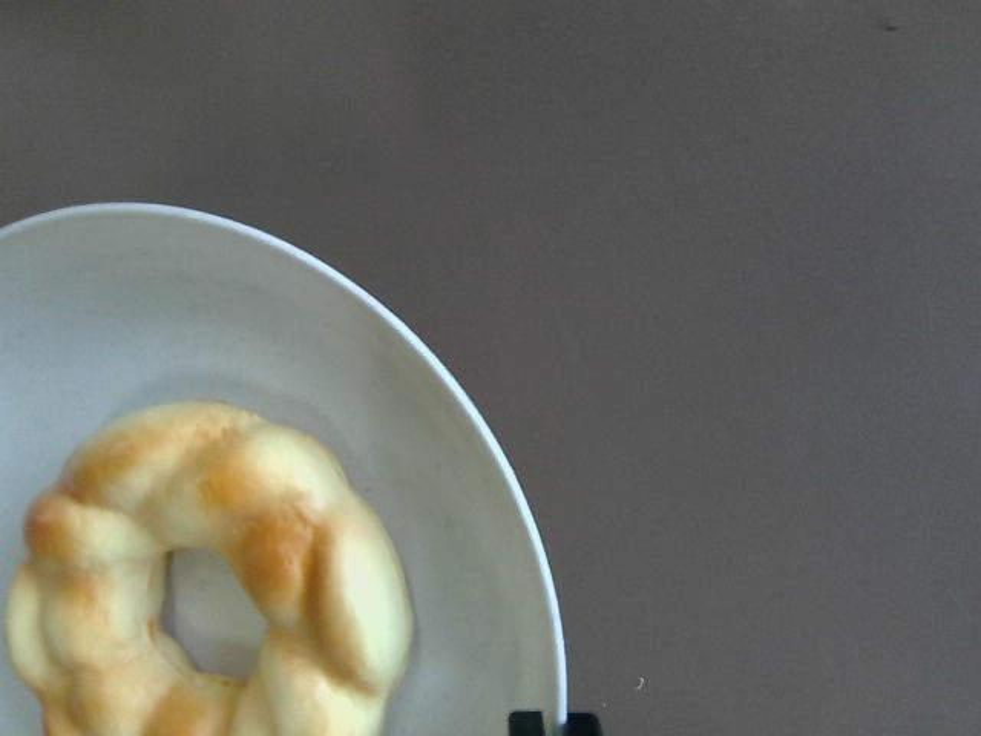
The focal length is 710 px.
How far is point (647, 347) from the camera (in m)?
0.262
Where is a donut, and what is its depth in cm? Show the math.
Pixel: (189, 474)
Edge pixels: (20, 568), (400, 568)
Size in the image = 400 - 20 = 380 px
Real size ≈ 9.4 cm
Depth = focal length · real size / size in the image = 710 · 9.4 / 380 = 17.6 cm
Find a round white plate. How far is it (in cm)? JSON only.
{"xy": [138, 305], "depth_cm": 18.6}
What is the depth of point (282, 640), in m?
0.160
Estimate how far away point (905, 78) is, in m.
0.235
